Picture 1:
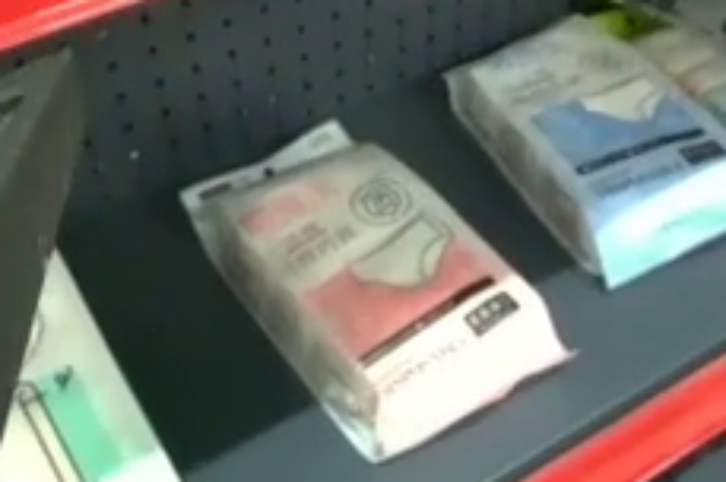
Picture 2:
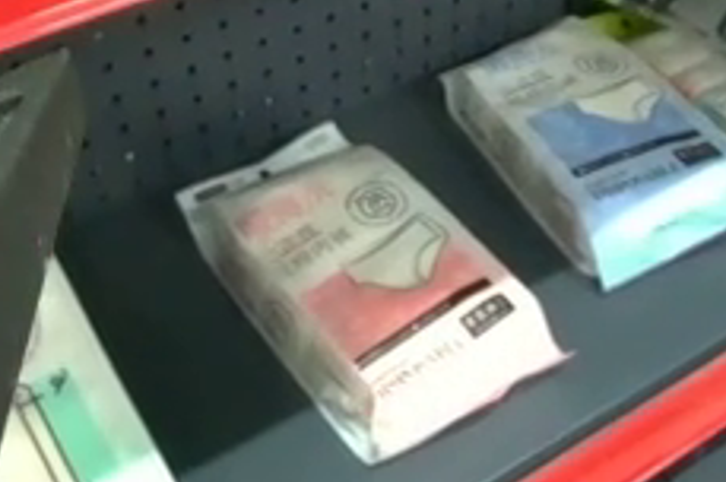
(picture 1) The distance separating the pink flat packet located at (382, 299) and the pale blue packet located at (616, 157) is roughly 18 cm.
